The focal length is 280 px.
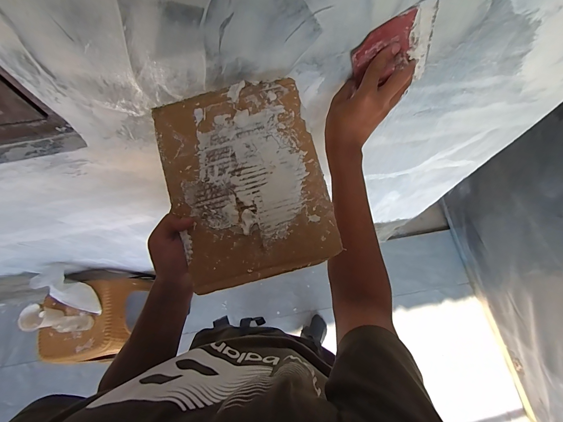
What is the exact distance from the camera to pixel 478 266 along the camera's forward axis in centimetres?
131.1

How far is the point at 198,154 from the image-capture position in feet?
1.140

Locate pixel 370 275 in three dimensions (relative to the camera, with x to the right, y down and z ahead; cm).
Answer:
(12.3, 9.0, 38.3)

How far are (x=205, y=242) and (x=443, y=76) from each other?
44.0cm

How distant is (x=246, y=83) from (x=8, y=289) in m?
1.481

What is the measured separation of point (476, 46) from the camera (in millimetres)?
391

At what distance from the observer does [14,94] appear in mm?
385

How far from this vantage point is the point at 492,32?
1.228ft

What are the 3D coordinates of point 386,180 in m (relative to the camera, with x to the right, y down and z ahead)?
(0.293, -0.086, 0.769)

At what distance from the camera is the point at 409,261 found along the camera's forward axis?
1.469 meters

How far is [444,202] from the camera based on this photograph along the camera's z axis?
1.506m

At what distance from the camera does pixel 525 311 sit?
1.088 metres

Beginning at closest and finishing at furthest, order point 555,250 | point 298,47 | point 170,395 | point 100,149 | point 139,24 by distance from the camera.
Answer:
1. point 170,395
2. point 139,24
3. point 298,47
4. point 100,149
5. point 555,250

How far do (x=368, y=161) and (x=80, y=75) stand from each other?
0.554 m

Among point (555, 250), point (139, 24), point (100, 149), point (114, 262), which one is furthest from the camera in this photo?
point (114, 262)

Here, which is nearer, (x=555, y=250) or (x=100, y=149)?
(x=100, y=149)

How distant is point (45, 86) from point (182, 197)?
0.729 ft

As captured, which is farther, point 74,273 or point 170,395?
point 74,273

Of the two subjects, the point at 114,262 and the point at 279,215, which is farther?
the point at 114,262

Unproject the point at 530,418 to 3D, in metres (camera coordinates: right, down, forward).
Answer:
(1.071, 0.891, 1.184)

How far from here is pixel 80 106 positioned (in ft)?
1.246

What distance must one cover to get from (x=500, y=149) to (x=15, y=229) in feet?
4.046

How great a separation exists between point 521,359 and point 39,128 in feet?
5.730
